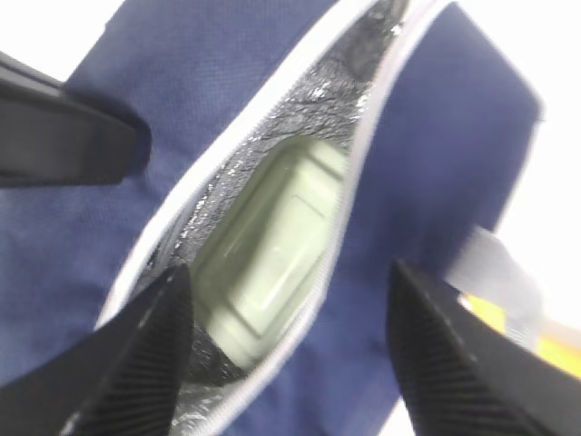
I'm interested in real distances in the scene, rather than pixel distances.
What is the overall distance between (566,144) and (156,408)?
244 mm

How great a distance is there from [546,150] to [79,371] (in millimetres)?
254

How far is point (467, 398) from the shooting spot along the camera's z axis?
0.240 ft

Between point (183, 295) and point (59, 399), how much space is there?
0.153 ft

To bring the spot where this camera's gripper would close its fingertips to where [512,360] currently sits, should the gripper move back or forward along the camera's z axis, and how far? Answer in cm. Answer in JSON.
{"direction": "back", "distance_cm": 4.6}

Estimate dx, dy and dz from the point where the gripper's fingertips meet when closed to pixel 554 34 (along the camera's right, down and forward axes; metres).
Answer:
(0.144, -0.117, 0.125)

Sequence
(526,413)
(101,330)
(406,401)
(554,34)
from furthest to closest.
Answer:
1. (554,34)
2. (406,401)
3. (101,330)
4. (526,413)

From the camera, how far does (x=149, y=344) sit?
88mm

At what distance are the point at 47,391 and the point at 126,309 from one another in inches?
1.09

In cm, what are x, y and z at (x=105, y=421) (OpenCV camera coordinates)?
(-2.8, 3.3, 6.7)

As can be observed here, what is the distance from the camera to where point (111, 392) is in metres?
0.07

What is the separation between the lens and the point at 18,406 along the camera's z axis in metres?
0.06

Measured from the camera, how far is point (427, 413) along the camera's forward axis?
0.09m

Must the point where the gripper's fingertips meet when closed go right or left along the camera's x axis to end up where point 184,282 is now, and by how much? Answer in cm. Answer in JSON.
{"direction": "left", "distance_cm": 2.6}

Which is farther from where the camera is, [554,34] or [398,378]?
[554,34]

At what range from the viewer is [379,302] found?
0.14m

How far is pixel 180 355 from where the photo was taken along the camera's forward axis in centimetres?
10.8

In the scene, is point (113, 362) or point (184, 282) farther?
point (184, 282)

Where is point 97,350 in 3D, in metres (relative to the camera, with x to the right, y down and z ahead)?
(-0.034, 0.026, 0.079)

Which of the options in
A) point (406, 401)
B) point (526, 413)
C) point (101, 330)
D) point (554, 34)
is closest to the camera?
point (526, 413)

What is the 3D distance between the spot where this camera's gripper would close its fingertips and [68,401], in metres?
0.07

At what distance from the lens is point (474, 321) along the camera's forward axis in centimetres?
8.8

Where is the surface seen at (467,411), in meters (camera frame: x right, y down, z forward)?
(0.029, 0.034, 0.073)

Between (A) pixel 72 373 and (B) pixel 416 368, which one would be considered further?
(B) pixel 416 368

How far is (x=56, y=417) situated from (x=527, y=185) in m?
0.26

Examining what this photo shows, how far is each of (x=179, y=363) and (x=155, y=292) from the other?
21 mm

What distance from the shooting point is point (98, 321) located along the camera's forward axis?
14.2 centimetres
